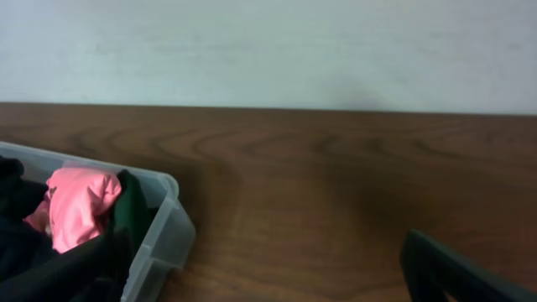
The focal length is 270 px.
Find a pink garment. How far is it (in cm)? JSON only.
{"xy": [75, 205], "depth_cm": 31.7}
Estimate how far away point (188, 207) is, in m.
0.465
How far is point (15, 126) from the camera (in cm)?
65.7
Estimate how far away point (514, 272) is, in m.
0.345
